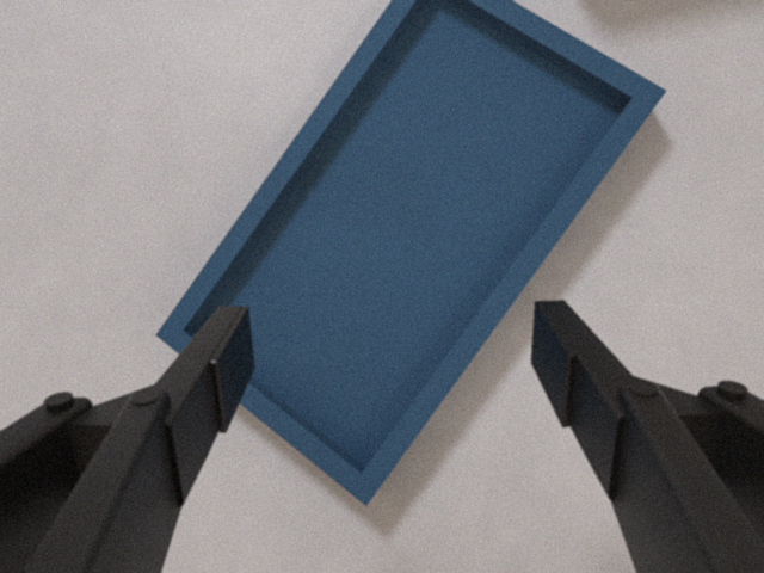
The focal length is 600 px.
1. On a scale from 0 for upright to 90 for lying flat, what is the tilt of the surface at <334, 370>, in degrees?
90°
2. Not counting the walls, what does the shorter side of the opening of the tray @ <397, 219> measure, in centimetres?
9.3 cm
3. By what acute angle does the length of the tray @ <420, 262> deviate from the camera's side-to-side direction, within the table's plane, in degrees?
54°
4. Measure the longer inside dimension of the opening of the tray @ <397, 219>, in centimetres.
17.5 cm
